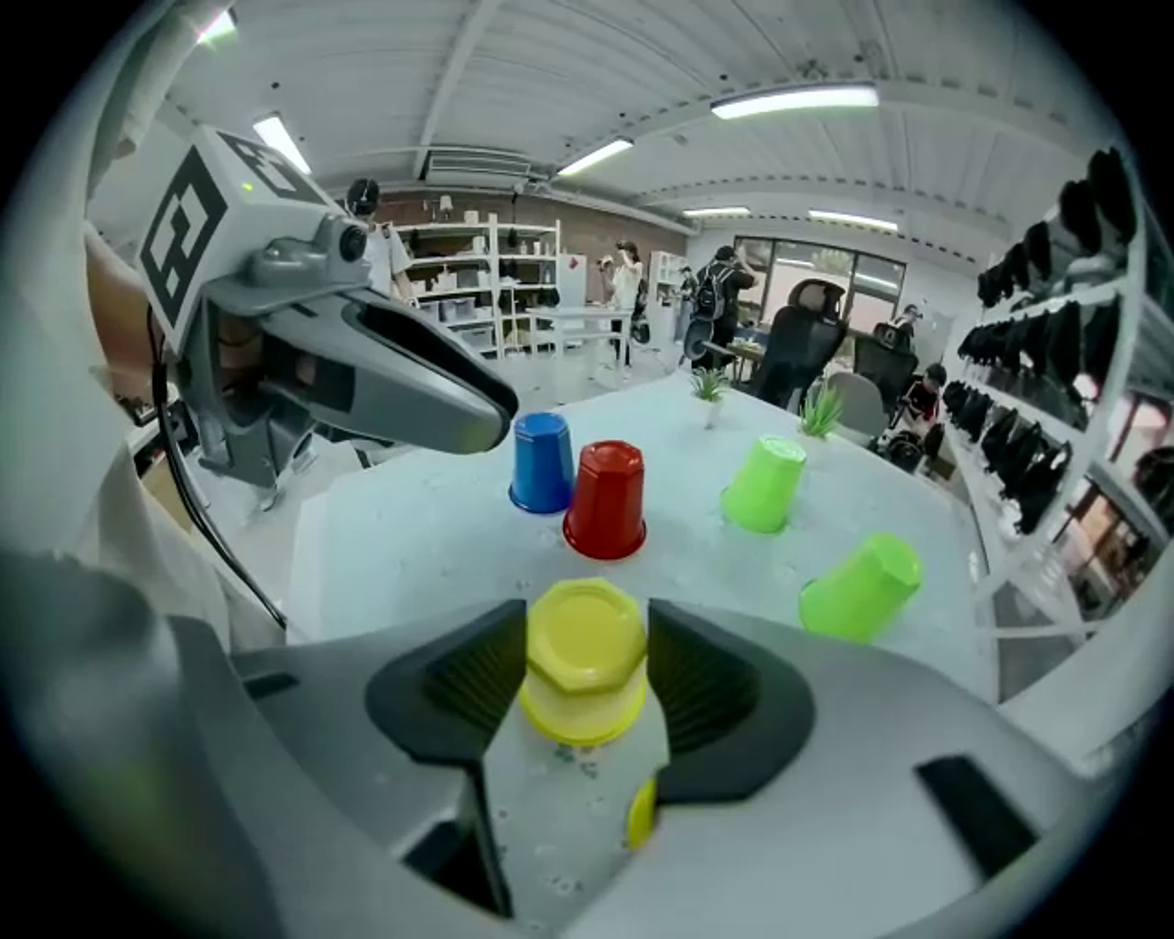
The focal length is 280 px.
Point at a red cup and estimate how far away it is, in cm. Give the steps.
Position in the image: (606, 527)
Edges: (604, 441), (604, 558)
Size in pixels = 558 − 441 = 117 px
Real size ≈ 9.2 cm
Distance from the camera = focal length × real size / size in pixels = 280 × 9.2 / 117 = 22.0 cm
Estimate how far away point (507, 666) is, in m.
0.091
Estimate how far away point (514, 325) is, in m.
3.754
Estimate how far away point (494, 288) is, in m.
3.288
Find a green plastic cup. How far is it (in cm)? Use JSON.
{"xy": [760, 494], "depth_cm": 22.6}
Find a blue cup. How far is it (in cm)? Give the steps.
Position in the image: (543, 470)
Edges: (542, 413), (542, 512)
Size in pixels = 512 − 413 = 99 px
Real size ≈ 9.0 cm
Distance from the camera = focal length × real size / size in pixels = 280 × 9.0 / 99 = 25.5 cm
